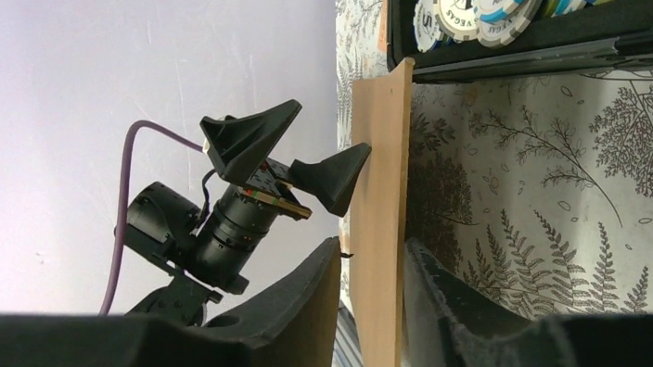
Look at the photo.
Input: Does the chip located at <452, 1> lie left or right of the jaws?
Output: Right.
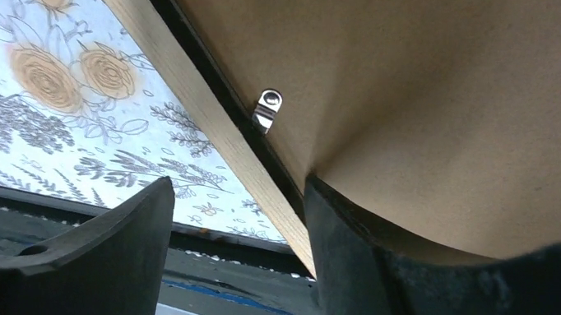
Input: Does the metal clip located at <266, 108> lie left or right of the jaws?
Output: Right.
